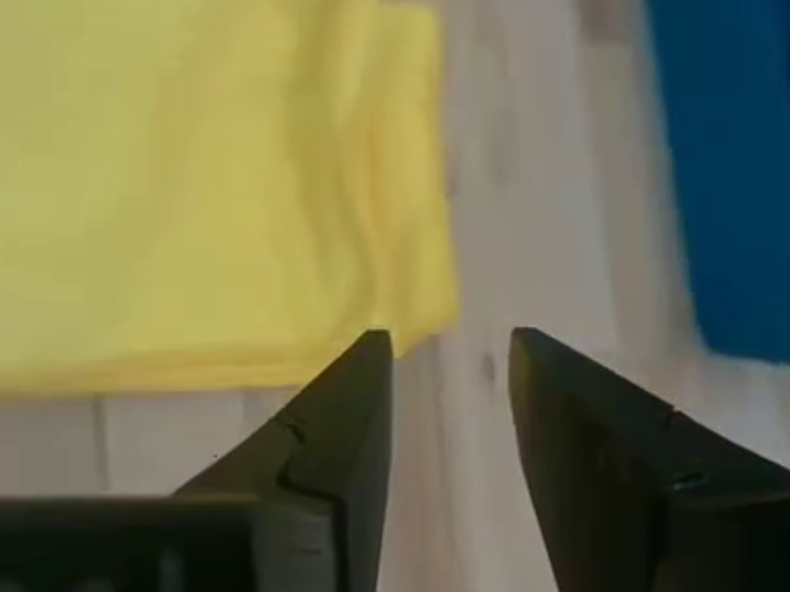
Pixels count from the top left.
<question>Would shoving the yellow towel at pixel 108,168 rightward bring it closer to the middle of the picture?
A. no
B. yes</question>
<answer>B</answer>
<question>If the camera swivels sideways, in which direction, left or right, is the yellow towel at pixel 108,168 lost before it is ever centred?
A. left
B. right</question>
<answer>B</answer>
